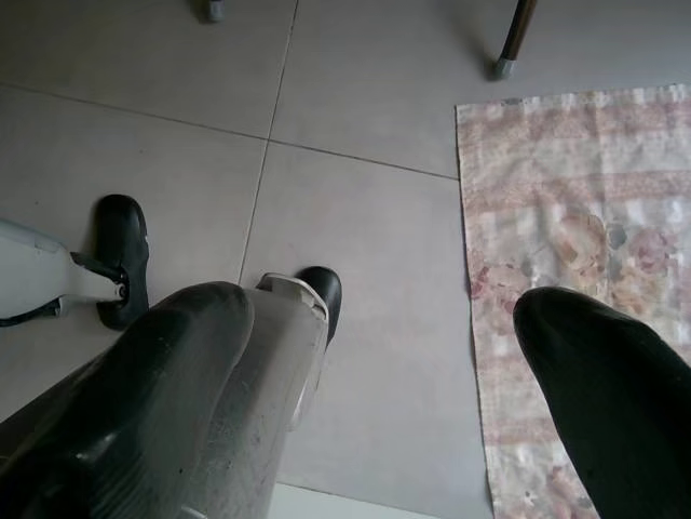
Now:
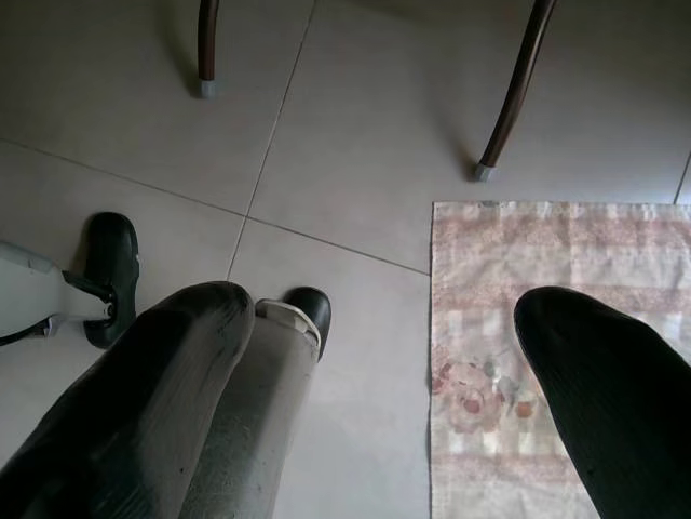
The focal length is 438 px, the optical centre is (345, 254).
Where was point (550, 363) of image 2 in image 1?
on the gripper
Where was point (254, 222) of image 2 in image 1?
[276, 144]
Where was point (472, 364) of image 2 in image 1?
[509, 266]
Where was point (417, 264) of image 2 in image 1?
[444, 170]
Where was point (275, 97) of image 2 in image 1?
[285, 15]
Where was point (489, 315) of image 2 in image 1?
[522, 214]
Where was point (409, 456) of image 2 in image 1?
[454, 363]
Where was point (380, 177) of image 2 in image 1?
[399, 86]
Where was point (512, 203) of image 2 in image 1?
[535, 99]
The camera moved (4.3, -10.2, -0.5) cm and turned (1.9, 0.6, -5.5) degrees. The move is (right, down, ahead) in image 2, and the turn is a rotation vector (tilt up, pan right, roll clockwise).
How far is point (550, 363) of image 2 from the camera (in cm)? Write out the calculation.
Same point in image 1: it moves with the camera, so can't triangulate
Depth ≈ 8.7 cm
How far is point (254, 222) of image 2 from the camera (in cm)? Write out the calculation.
Same point in image 1: (276, 144)
Lens distortion: small
Without the rotation = (276, 144) rotated by (-1.9, -0.6, 5.5) degrees = (282, 153)
Disparity in y = 153 − 222 = -69 px
Pixels from centre = 153 − 254 = -101 px
Depth = (focal length × move down − pixels from centre × move ahead) / disparity = (438 × (-10.2) − (-101) × (-0.5)) / (-69) = (-4467.6 − 50.5) / (-69) = -4518.1 / (-69) = 65.5 cm
